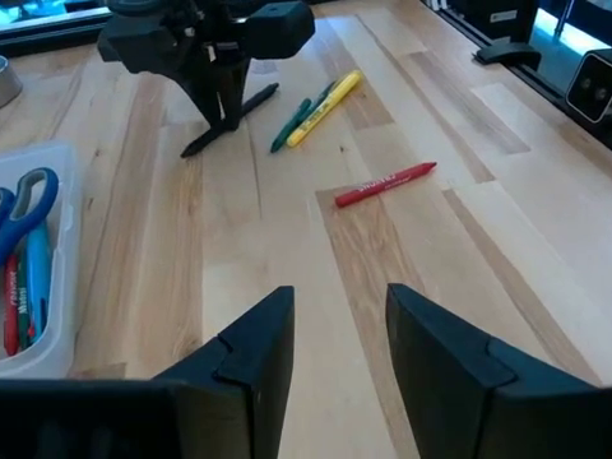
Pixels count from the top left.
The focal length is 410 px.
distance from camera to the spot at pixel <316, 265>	26.7 centimetres
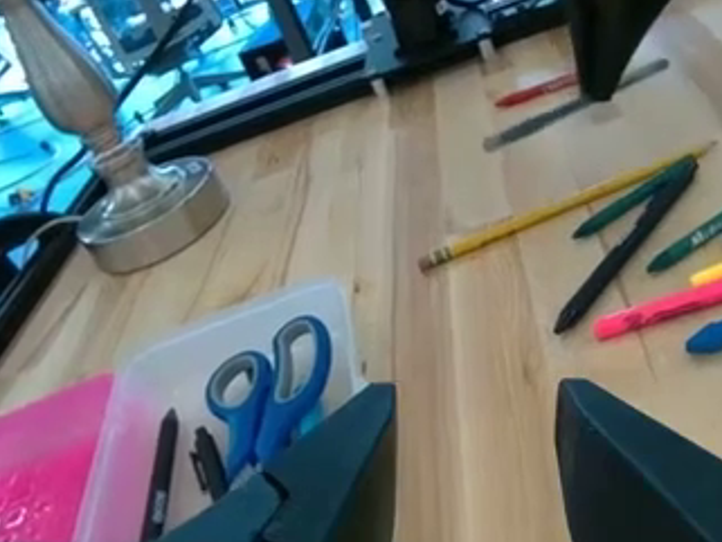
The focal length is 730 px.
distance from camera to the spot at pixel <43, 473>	41.5 centimetres
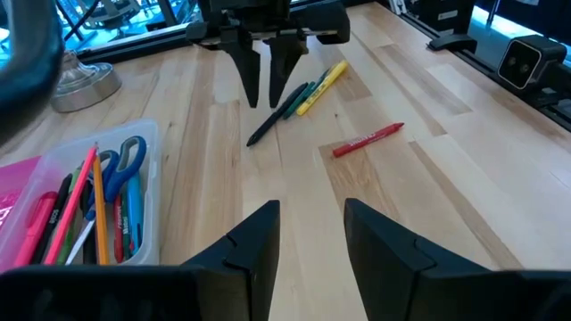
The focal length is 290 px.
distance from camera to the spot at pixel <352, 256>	9.5 centimetres
